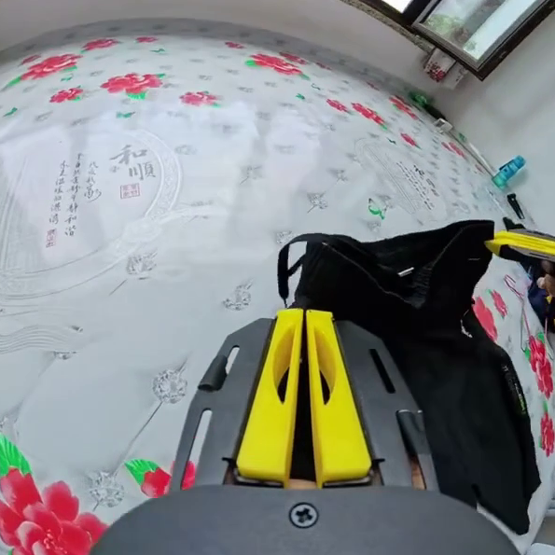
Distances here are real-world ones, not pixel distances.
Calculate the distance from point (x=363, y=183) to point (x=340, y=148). My estimate is 4.5 in.
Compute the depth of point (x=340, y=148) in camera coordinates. Close to 21.8 in.
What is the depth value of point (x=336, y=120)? Its depth is about 25.1 in.
